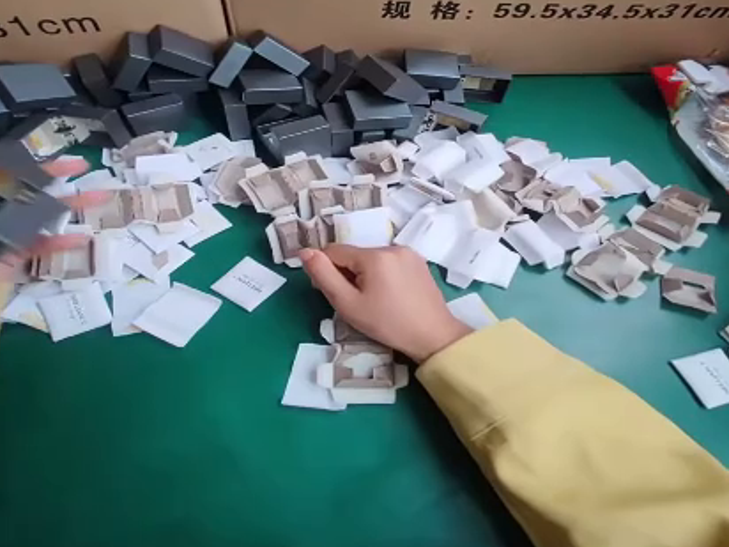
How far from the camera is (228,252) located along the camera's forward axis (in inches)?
17.56

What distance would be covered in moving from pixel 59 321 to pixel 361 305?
0.21 meters

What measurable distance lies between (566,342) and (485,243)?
10.7 cm

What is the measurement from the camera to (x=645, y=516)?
31.3cm

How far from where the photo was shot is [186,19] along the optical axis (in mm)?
430

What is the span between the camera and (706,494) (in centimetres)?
32.8

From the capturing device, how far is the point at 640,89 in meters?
0.57

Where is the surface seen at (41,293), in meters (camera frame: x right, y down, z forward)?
(-0.226, 0.016, 0.408)

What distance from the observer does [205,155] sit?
1.535 ft

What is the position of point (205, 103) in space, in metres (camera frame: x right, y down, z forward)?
(-0.151, -0.211, 0.498)

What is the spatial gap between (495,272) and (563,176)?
0.448ft

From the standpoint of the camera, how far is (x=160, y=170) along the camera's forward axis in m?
0.44

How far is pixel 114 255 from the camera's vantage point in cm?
41.6

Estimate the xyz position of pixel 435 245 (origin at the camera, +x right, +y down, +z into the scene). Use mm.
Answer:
(54, -30, 442)

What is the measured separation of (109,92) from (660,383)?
51.8 centimetres

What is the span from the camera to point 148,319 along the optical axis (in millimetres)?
415
